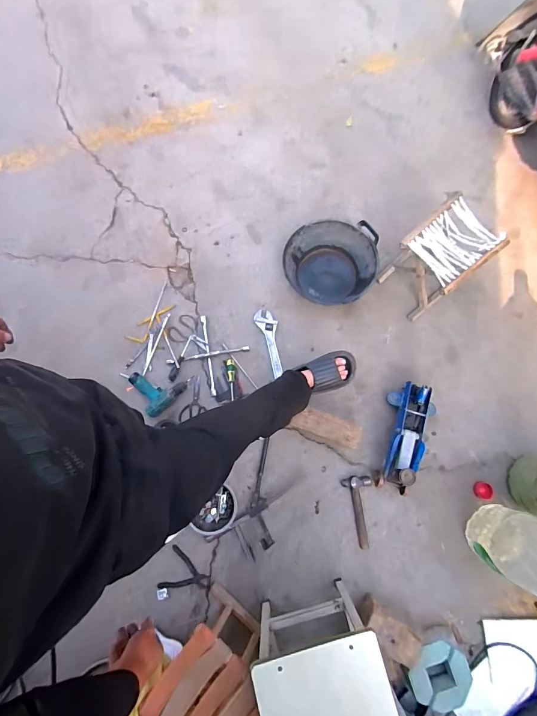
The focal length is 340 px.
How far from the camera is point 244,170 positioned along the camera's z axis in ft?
5.166

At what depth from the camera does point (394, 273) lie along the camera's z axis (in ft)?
4.700

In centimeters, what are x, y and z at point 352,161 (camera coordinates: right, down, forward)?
(40.7, -95.1, 163.9)

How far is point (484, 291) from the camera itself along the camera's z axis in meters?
1.426

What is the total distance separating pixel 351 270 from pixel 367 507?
937 mm

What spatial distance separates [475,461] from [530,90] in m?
1.550

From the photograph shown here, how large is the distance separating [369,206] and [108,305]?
1.256 meters

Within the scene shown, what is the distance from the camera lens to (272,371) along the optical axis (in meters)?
1.359

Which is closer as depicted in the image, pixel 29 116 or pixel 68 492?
pixel 68 492

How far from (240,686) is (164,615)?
0.385 m

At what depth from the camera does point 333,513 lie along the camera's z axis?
124.4 cm

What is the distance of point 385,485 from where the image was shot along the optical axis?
4.258 ft

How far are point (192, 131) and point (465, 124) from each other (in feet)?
4.131

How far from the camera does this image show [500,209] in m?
1.527

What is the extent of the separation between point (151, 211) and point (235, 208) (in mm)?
385

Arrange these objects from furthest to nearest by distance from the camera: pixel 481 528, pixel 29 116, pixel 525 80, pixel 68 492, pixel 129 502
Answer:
pixel 29 116, pixel 525 80, pixel 481 528, pixel 129 502, pixel 68 492

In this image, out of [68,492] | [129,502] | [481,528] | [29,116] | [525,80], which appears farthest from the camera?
[29,116]

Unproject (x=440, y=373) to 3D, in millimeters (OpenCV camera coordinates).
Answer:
(684, 60, 1350)

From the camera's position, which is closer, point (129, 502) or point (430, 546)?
point (129, 502)

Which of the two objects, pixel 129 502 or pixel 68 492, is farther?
pixel 129 502

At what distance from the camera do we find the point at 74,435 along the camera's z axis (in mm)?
329

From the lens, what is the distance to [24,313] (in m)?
1.462

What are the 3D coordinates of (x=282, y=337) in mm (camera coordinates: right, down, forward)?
(58, -86, 1395)
